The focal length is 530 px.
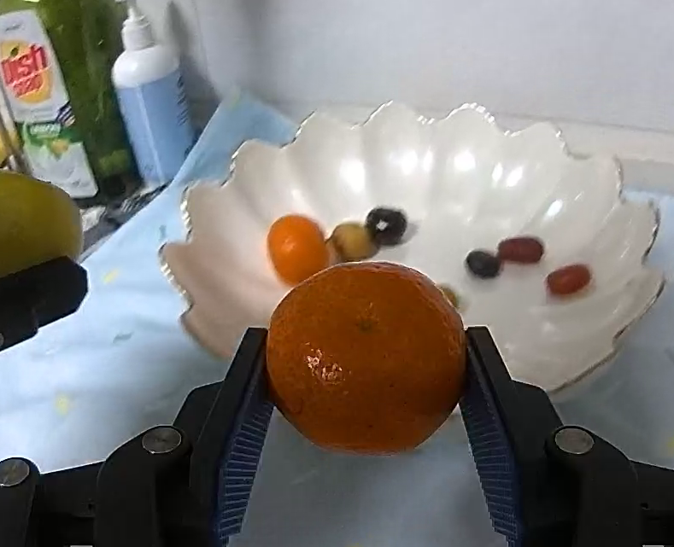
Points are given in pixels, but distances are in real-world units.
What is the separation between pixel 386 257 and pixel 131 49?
272mm

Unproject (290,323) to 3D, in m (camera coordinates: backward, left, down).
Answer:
(-0.110, 0.010, 0.011)

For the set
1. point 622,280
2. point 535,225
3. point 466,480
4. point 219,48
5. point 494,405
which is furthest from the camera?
point 219,48

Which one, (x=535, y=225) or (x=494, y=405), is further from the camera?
(x=535, y=225)

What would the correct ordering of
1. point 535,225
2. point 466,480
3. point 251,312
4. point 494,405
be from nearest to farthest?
1. point 494,405
2. point 466,480
3. point 251,312
4. point 535,225

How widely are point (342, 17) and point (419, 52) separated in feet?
0.220

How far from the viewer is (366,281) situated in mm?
110

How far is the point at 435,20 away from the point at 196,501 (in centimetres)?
37.3

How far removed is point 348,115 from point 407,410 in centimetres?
37.1

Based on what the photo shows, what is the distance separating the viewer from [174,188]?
17.54 inches

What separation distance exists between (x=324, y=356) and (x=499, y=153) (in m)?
0.311

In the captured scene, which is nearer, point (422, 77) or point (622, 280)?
point (622, 280)

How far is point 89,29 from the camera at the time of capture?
1.206ft

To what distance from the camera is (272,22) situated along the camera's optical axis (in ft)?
1.305

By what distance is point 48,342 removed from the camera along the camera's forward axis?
32.1 centimetres

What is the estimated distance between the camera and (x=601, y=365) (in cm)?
19.0

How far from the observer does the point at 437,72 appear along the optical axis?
0.386 m

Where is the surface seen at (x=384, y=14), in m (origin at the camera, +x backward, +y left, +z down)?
(-0.366, -0.035, -0.197)

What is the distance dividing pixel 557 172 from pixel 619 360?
139 mm

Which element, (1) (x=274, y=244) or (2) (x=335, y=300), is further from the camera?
(1) (x=274, y=244)

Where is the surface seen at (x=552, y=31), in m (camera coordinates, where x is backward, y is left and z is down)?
(-0.333, -0.158, -0.175)

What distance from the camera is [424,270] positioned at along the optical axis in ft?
1.119

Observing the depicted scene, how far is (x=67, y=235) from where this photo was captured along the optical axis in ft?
0.478
